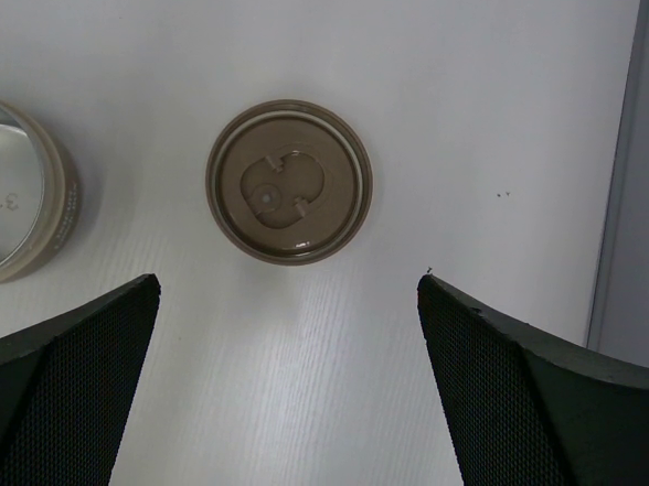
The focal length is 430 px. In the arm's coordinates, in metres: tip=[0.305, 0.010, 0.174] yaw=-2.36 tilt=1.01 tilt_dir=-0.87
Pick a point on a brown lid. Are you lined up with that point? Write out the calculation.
Brown lid: at (289, 172)
Where the gripper would land if lowered vertically: (256, 282)
Offset right in the image: about 0.021 m
Offset up in the image: about 0.078 m
Image right, in the arm's axes = (cos(yaw), sin(yaw)) = (cos(-2.36), sin(-2.36)) = (-0.710, -0.704)
Image up, in the arm's axes = (-sin(yaw), cos(yaw)) = (0.704, -0.710)
Move = offset right * image right + offset up * image up = 0.021 * (-0.710, -0.704) + 0.078 * (0.704, -0.710) = (0.040, -0.070) m
Goal = tip + move = (0.305, 0.010) + (0.040, -0.070) = (0.345, -0.060) m
Length of the move = sqrt(0.040^2 + (-0.070)^2) = 0.081 m
Lined up (within 0.02 m)? 0.081 >= 0.02, so no
